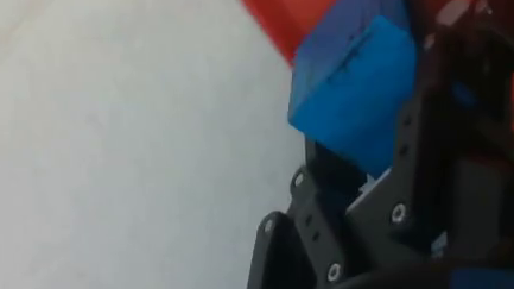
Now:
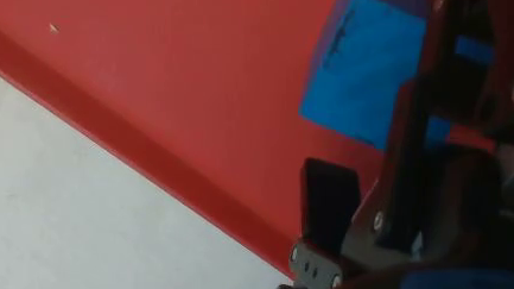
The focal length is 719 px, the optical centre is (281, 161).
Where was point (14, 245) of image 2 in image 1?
[70, 110]
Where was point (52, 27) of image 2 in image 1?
out of view
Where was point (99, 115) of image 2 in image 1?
out of view
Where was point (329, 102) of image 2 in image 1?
moved
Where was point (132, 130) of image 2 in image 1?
out of view
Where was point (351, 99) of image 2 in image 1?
moved
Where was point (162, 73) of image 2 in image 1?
out of view
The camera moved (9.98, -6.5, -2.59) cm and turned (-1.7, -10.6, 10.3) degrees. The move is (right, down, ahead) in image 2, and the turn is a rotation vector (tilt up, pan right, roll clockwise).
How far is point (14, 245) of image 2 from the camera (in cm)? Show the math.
Same point in image 1: (70, 110)
Lens distortion: small
Corrected for the turn = (70, 110) rotated by (1.7, 10.6, -10.3) degrees = (200, 116)
Shift in x = 200 − 14 = 186 px
Pixels from centre = 200 − 281 = -81 px
Depth = (focal length × move right − pixels from centre × move ahead) / shift = (719 × 9.98 − (-81) × (-2.59)) / 186 = (7175.62 − 209.79) / 186 = 6965.83 / 186 = 37.5 cm
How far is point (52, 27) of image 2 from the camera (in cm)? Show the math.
Same point in image 1: out of view, so can't triangulate
Depth ≈ 30.0 cm
